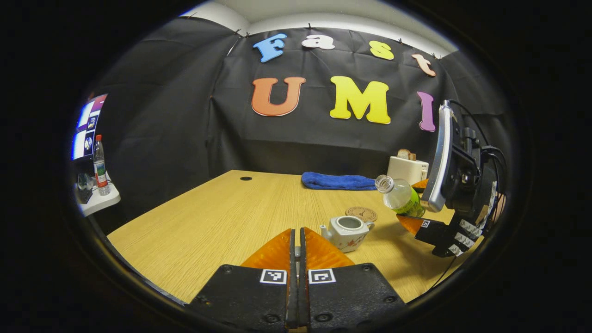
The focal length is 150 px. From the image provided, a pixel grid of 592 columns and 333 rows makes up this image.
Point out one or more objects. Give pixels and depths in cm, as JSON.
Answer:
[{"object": "table", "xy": [222, 217], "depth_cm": 28.5}]

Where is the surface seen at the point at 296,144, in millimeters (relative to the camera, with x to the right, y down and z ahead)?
(4, -134, 699)

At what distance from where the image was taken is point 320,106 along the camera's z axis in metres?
0.671

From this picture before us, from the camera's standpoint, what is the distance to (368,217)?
0.319 metres

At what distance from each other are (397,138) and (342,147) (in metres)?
0.318

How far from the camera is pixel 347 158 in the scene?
679 mm

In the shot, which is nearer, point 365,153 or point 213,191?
point 213,191

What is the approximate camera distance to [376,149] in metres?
0.647

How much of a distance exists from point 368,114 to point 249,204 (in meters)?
0.696

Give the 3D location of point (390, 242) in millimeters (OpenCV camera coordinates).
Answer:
(188, 165, 216)

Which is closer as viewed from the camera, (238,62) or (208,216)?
(208,216)

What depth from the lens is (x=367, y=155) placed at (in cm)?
66.0

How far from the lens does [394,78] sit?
558 millimetres

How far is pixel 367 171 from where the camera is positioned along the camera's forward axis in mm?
677

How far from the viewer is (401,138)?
61.4cm

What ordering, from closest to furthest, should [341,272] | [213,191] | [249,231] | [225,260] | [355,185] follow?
[341,272] < [225,260] < [249,231] < [213,191] < [355,185]

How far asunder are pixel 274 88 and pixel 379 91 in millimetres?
576

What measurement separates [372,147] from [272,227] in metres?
0.620
